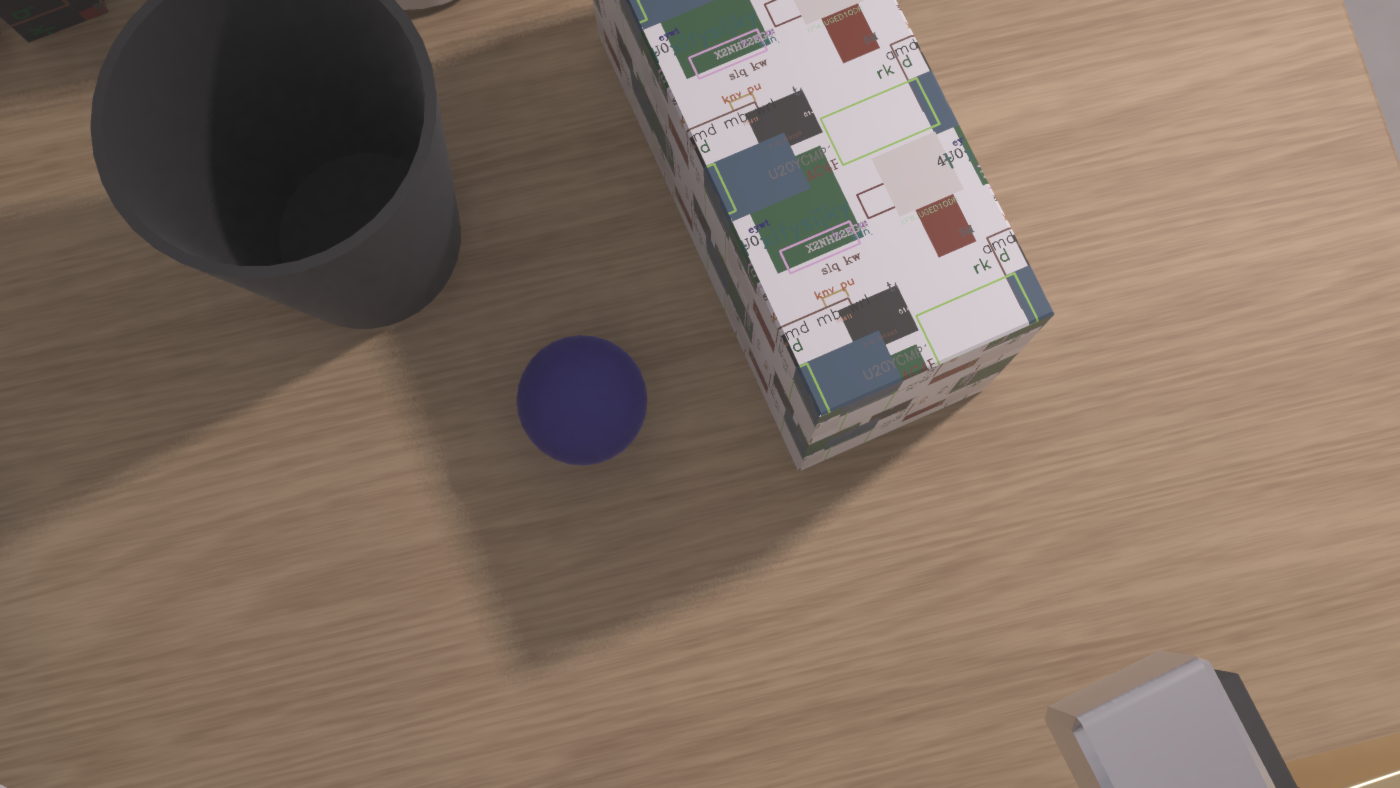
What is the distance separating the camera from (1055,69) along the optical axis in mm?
473

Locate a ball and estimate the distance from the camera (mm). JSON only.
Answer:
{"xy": [582, 400], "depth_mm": 414}

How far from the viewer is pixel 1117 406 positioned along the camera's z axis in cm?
45.1

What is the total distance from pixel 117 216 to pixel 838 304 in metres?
0.255

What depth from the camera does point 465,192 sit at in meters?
0.468

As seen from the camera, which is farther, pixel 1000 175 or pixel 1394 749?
pixel 1000 175

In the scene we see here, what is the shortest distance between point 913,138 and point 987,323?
52 mm

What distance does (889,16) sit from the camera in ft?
1.217

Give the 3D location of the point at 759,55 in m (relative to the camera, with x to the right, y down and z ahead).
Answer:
(0.015, -0.088, 0.370)

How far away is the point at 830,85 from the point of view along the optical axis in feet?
1.206

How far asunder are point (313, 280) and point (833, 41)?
148 mm

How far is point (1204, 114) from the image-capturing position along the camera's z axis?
18.47 inches

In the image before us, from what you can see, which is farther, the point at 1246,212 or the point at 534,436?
the point at 1246,212

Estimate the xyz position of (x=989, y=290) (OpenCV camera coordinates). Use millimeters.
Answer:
(73, -26, 357)

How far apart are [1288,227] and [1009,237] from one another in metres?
0.153

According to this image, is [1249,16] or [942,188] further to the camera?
[1249,16]

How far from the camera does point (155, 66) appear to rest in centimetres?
37.8

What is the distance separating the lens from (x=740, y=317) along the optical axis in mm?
424
